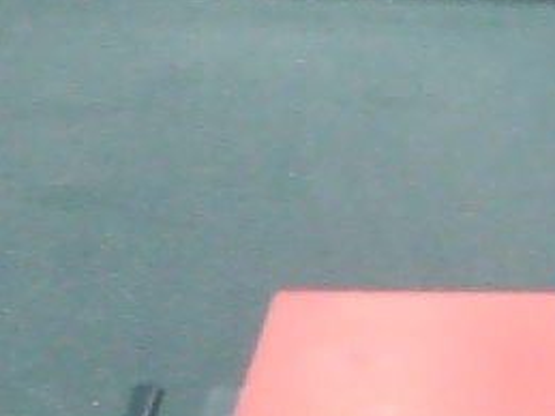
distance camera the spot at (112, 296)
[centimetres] 55.3 centimetres
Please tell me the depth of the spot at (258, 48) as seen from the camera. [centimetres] 86.9 centimetres
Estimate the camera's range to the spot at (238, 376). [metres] 0.490 metres
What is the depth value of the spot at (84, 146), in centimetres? 70.6 centimetres
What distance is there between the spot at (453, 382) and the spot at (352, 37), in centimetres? 81.8 centimetres
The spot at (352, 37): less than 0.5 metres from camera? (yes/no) no
